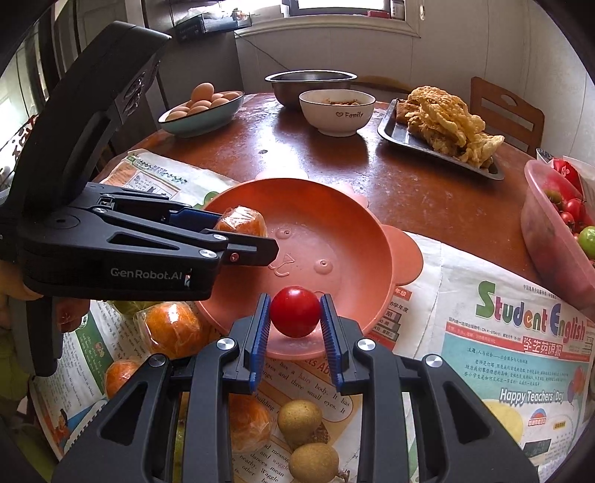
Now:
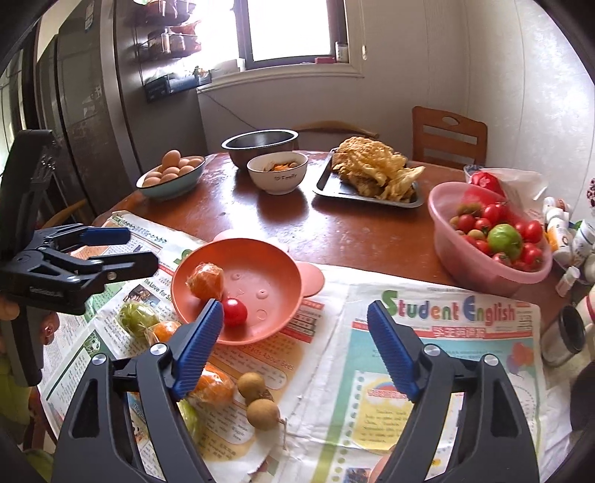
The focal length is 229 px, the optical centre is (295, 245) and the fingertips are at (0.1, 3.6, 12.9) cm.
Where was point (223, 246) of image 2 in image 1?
[266, 189]
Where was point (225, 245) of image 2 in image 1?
[270, 187]
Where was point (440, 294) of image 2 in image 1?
[533, 296]
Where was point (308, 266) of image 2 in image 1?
[398, 234]
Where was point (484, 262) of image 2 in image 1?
[585, 266]
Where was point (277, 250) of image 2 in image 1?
[351, 203]
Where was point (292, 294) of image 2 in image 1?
[372, 274]
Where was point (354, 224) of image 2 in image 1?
[433, 185]
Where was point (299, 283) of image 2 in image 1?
[388, 260]
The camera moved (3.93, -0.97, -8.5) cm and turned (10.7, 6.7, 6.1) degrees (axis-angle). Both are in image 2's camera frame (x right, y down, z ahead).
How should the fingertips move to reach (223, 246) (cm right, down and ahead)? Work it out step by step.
Same point in image 1: (266, 189)
Lens distortion: too large to triangulate
Estimated depth ≈ 28.3 cm
Right of the camera ≈ -9.1 cm
Down from the camera ≈ 0.2 cm
Offset = (right, down, depth) - fingertips = (-9.1, 0.2, 28.3) - (0.1, 3.6, 12.9) = (-9.2, -3.4, 15.4) cm
If I closed now, would that point be between the fingertips? no
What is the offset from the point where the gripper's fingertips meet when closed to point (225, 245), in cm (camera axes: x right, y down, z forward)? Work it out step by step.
Same point in image 1: (270, 187)
Lens distortion: small
With the camera's turn undone = (270, 187) rotated by (-10.7, -6.7, -6.1) degrees = (240, 235)
Parallax in x = 240 - 225 = 15 px
Pixels from centre = 240 - 295 = -55 px
Depth = (focal length · move right - pixels from centre · move ahead) / parallax = (229 · 3.93 - (-55) · (-8.5)) / 15 = (899.97 - 467.5) / 15 = 432.47 / 15 = 28.8 cm
Right of the camera ≈ -9.0 cm
Down from the camera ≈ 0.0 cm
Offset = (right, down, depth) - fingertips = (-9.0, 0.0, 28.8) - (0.1, 3.6, 12.9) = (-9.1, -3.6, 15.9) cm
If I closed now, would that point be between the fingertips? no
